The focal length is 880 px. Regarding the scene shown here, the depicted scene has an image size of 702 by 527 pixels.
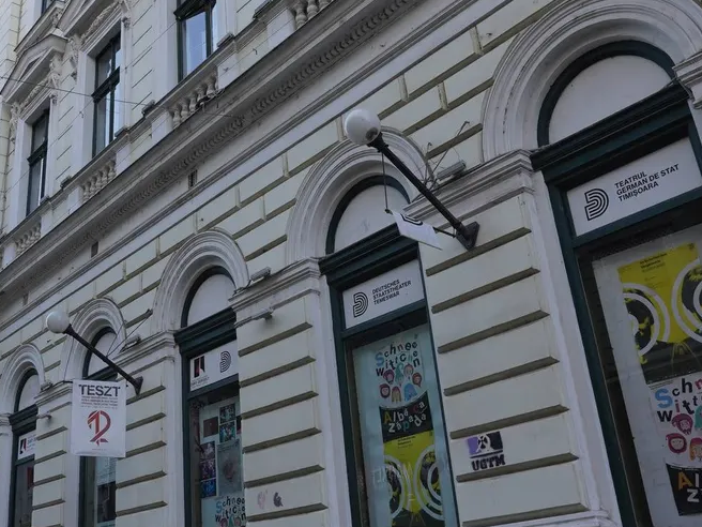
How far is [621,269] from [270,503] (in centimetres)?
455

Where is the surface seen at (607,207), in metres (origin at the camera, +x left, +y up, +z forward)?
(-2.14, 0.50, 7.86)

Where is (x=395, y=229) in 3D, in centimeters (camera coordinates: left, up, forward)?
(-43, 37, 938)

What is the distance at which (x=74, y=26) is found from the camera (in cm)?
1663

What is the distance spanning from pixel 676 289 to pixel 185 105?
781 centimetres

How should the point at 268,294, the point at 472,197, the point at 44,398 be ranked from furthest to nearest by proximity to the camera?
the point at 44,398
the point at 268,294
the point at 472,197

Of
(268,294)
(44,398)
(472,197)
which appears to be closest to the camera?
(472,197)

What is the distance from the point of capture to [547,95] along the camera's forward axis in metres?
8.36

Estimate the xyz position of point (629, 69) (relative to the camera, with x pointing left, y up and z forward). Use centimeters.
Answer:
(-237, 170, 792)

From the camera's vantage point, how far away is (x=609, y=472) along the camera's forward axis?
7332 millimetres

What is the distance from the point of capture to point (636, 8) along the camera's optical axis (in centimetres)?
766

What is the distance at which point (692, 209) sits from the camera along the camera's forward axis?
7360 mm

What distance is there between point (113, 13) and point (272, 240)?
7.42 m

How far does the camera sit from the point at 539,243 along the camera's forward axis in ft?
26.1

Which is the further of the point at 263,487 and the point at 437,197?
the point at 263,487

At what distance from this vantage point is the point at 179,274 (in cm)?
1216

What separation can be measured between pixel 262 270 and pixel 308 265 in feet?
2.74

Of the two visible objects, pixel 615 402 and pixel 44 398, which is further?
pixel 44 398

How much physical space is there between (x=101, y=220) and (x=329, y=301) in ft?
18.1

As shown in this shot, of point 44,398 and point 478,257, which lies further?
point 44,398

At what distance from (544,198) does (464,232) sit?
0.75 metres

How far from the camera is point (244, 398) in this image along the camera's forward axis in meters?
10.4

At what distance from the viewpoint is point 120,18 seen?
15292mm
